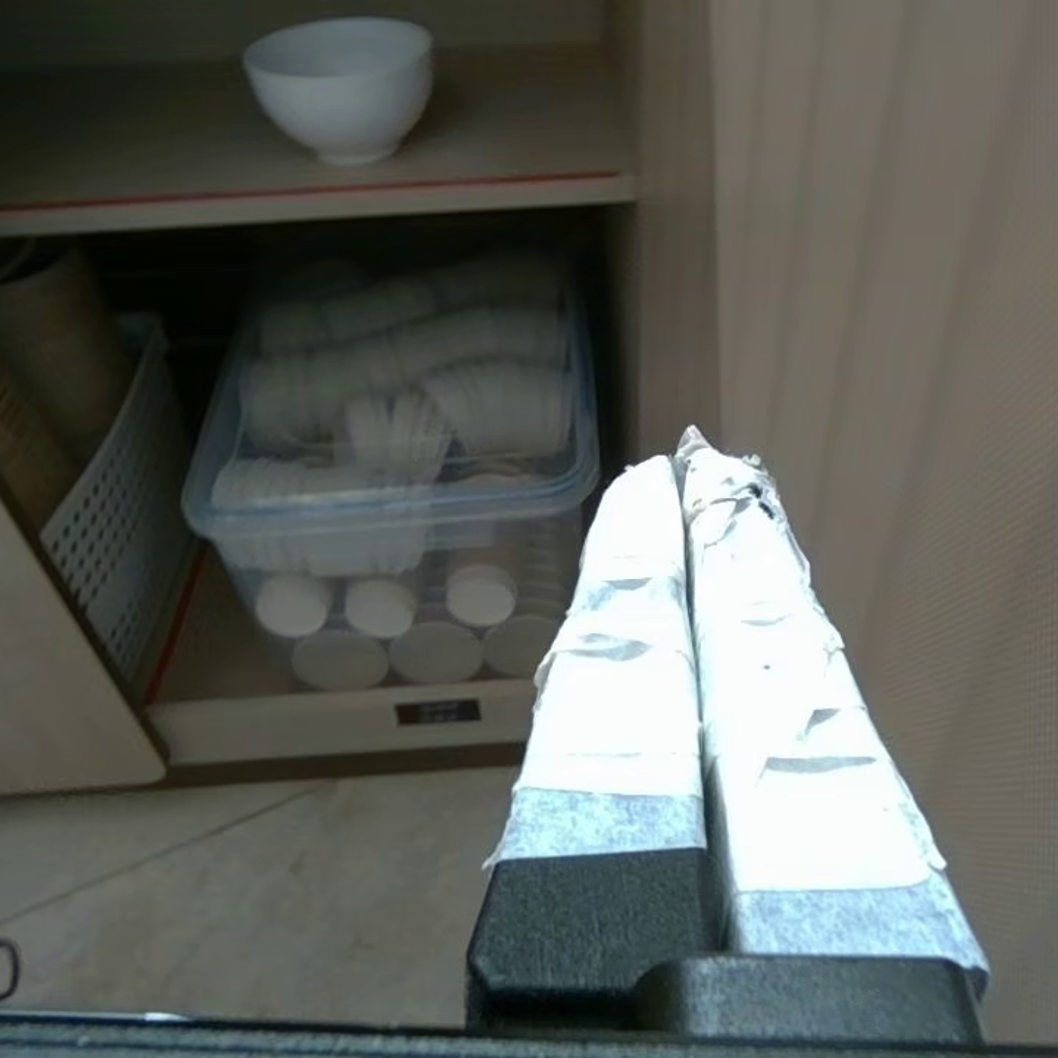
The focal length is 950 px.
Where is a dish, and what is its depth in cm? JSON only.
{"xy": [341, 83], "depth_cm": 54.2}
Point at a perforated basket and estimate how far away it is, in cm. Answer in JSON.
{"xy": [116, 513], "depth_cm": 78.5}
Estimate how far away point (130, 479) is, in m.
0.805
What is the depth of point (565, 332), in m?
0.828
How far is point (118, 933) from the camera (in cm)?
75.4
